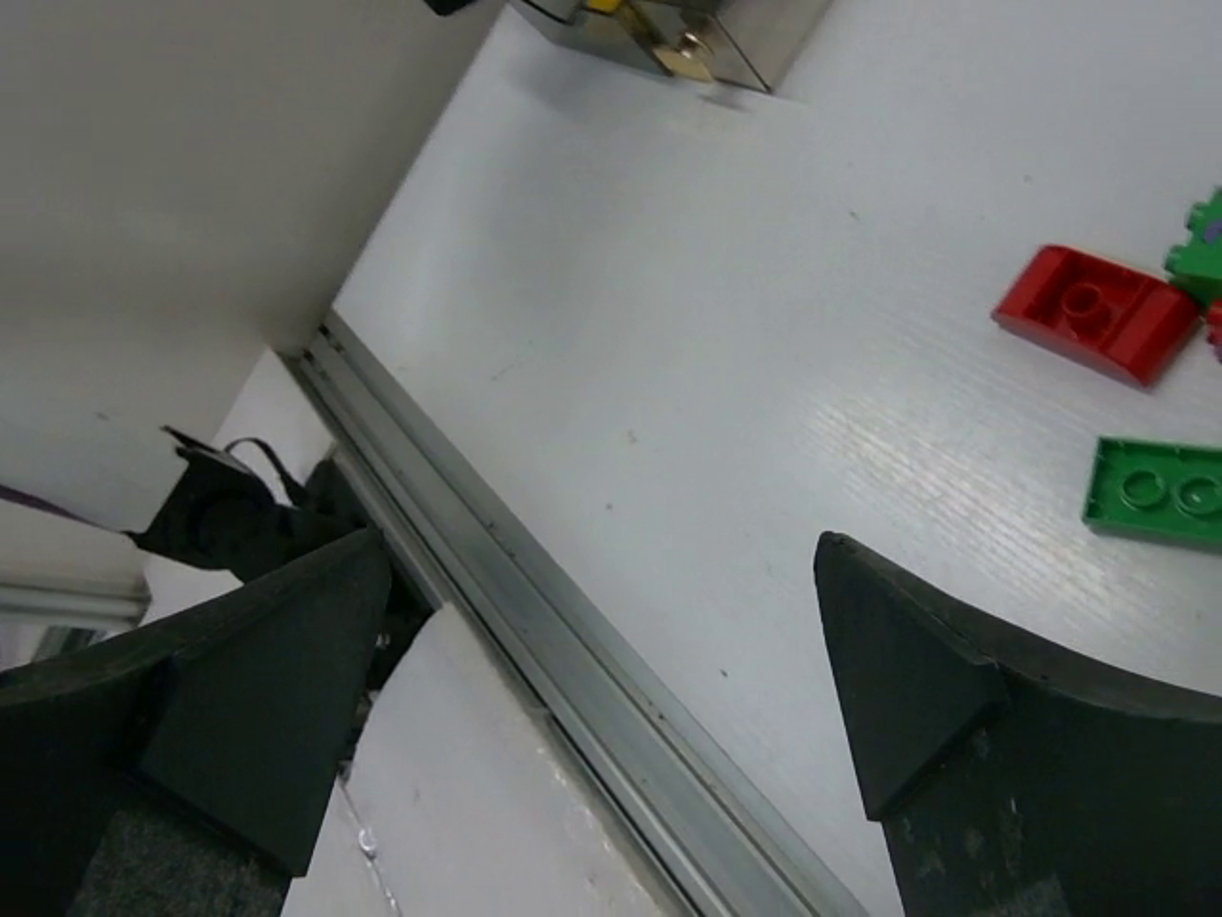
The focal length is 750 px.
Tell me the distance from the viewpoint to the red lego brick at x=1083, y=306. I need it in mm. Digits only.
277

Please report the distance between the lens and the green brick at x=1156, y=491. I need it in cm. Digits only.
25.3

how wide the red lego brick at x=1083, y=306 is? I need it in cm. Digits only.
3.5

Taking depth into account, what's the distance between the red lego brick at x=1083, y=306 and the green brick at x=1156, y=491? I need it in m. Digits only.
0.073

